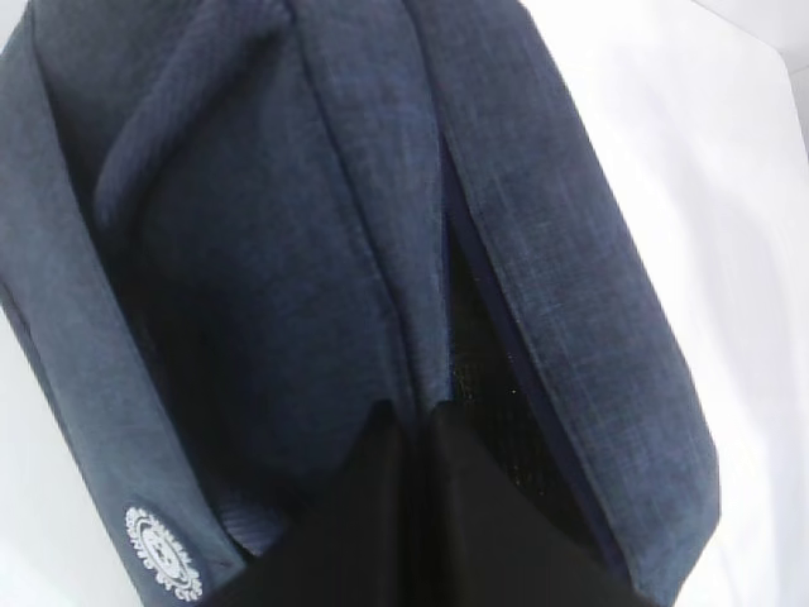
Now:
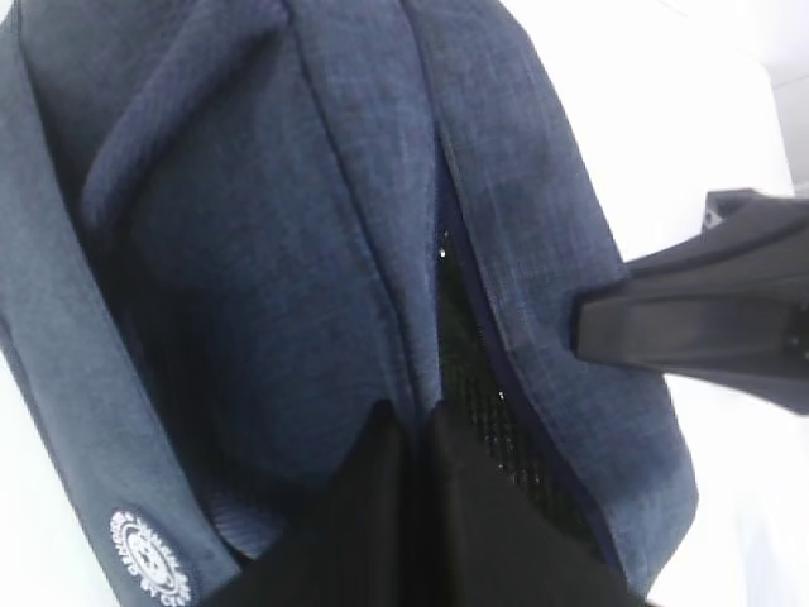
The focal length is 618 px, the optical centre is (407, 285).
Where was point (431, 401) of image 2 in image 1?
moved
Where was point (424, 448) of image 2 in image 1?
on the gripper
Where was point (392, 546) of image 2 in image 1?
on the gripper
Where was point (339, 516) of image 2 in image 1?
on the gripper
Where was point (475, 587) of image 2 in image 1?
on the gripper
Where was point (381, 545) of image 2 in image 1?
on the gripper
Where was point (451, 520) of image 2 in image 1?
on the gripper
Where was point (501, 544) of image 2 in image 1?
on the gripper
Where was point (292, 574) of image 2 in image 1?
on the gripper
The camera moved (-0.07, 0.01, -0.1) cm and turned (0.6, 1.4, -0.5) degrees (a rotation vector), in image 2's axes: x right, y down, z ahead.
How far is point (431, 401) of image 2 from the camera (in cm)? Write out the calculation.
Match in image 1: it moved, so can't triangulate
Estimated depth ~ 10.6 cm
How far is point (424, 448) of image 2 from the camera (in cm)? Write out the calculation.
Match in image 1: it moves with the camera, so can't triangulate
Estimated depth ~ 9.9 cm
